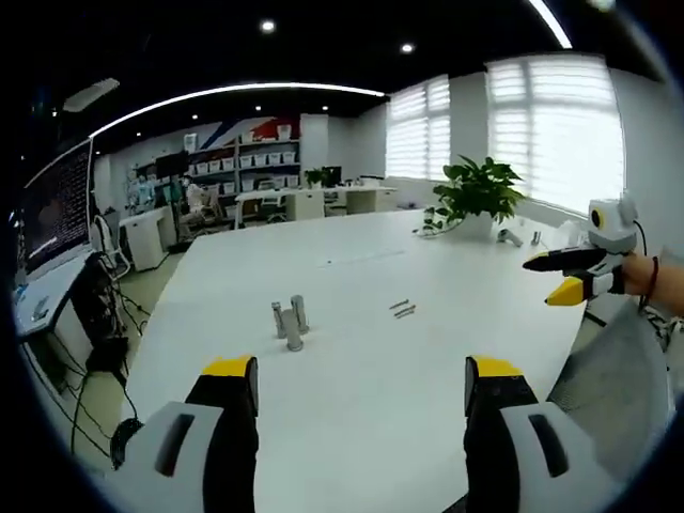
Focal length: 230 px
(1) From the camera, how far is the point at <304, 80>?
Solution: 3.14 m.
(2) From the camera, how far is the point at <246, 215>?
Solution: 4.39 m.
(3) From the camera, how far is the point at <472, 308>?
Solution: 0.41 m.
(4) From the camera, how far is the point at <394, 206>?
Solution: 3.51 m.
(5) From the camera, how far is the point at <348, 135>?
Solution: 5.04 m.
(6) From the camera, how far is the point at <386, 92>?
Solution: 3.55 m.
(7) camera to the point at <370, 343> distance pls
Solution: 0.33 m.
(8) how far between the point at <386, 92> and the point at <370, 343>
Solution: 4.76 m.
